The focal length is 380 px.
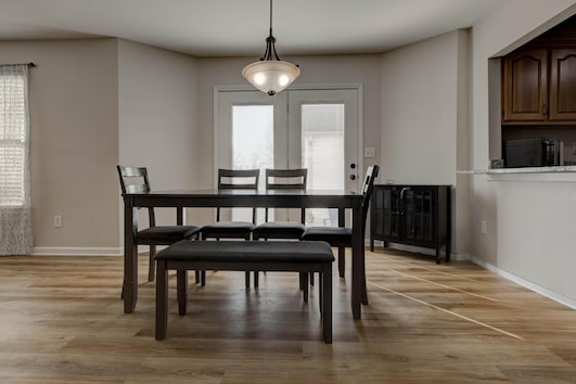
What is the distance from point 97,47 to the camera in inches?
160

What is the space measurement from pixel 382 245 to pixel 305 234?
91.0 inches

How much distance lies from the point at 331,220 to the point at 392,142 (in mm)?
1193

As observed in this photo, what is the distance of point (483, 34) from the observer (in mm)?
3527

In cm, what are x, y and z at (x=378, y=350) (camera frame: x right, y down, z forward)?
(43, 76, 185)

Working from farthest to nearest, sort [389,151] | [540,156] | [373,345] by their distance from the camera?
[389,151] → [540,156] → [373,345]

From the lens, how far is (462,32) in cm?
380

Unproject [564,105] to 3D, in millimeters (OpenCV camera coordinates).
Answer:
(2483, -776, 3395)

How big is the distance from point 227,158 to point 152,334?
299 centimetres

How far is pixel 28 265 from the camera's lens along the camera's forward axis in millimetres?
3682

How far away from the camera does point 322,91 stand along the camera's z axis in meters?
4.63

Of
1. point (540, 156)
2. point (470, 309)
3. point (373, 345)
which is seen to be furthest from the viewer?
point (540, 156)

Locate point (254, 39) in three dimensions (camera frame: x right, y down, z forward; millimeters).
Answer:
(-367, -1668, 4106)

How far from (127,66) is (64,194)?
156 cm

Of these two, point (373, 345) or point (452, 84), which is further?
point (452, 84)

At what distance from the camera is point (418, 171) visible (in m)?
4.27

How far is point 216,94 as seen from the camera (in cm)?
477

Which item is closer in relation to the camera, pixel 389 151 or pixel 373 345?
pixel 373 345

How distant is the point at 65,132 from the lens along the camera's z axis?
4138 mm

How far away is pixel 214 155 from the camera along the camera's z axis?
15.7 ft

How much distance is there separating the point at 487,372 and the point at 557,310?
1134mm

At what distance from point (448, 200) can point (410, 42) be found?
5.97ft

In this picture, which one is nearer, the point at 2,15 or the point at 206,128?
the point at 2,15
